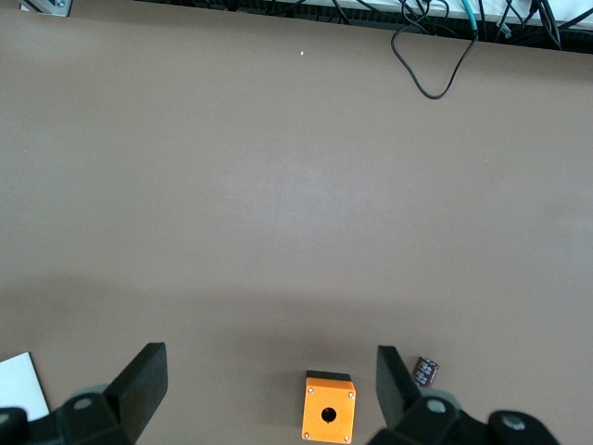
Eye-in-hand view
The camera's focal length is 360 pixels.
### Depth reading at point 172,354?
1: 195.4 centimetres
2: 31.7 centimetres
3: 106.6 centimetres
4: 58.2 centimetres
4

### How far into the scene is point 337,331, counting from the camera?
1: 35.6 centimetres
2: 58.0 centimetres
2

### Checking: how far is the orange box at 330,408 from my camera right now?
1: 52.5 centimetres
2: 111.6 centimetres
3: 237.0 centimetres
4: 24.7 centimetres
1

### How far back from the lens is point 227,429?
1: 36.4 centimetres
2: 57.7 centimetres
2

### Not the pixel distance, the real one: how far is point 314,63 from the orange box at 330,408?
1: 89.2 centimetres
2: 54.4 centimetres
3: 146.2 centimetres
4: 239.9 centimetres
2

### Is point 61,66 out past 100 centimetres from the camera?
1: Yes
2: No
2

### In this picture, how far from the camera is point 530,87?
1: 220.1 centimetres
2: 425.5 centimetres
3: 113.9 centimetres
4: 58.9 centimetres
4

